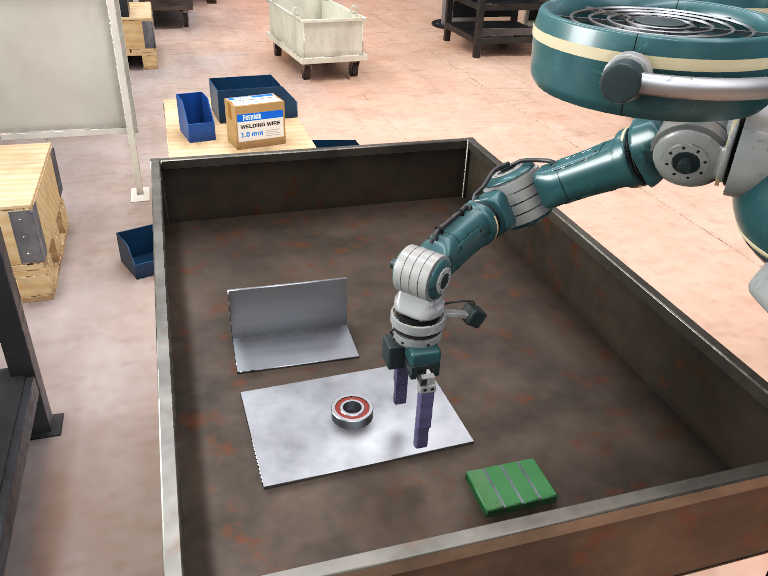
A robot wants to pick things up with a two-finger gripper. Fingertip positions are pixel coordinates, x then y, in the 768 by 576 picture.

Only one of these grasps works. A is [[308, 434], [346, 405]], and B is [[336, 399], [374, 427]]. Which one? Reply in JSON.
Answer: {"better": "B", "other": "finger_hits_object"}

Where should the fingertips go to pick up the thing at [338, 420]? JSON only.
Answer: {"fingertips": [[324, 414], [379, 414]]}

